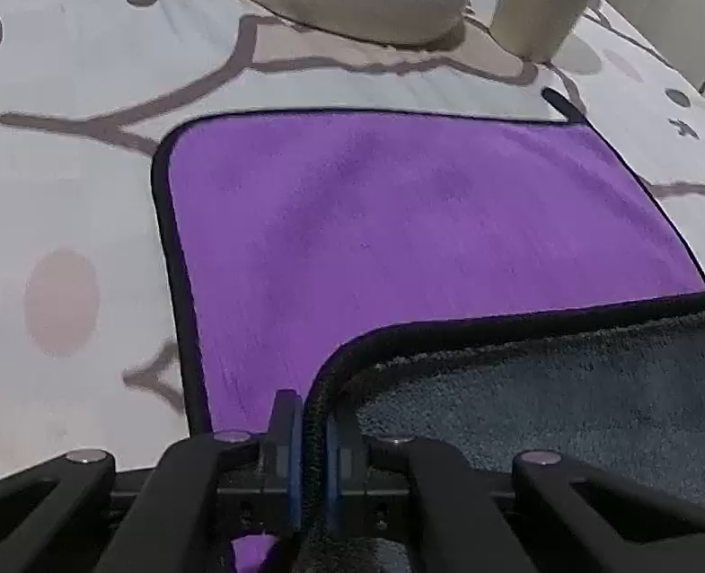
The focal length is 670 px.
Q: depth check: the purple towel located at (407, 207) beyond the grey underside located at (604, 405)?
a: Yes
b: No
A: a
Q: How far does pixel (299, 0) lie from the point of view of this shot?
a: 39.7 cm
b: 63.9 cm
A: a
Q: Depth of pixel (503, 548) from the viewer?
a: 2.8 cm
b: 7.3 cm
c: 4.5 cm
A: b
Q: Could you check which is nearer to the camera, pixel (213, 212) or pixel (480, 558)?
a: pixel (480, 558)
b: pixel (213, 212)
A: a
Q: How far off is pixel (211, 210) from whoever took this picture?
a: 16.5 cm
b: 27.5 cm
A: b
